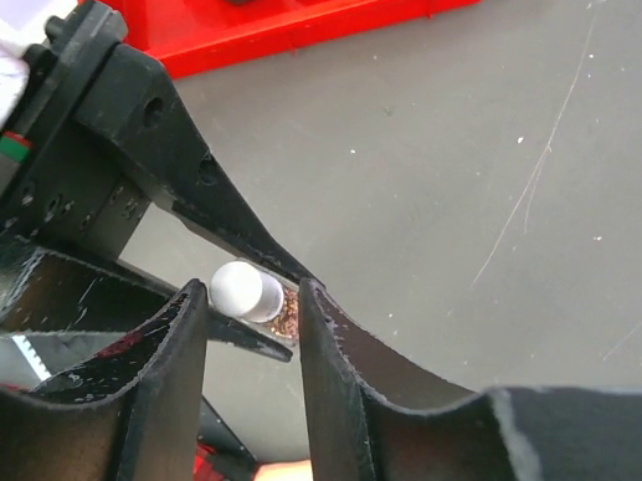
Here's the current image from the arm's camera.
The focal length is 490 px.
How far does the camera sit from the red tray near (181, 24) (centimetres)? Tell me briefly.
In this image, the depth of the red tray near (181, 24) is roughly 58.1cm.
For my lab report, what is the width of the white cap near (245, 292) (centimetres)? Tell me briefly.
The white cap near (245, 292) has a width of 1.4cm.
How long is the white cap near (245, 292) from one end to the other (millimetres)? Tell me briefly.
Judging from the image, the white cap near (245, 292) is about 22mm long.
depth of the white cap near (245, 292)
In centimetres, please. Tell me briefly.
The camera is separated from the white cap near (245, 292) by 13.4cm.
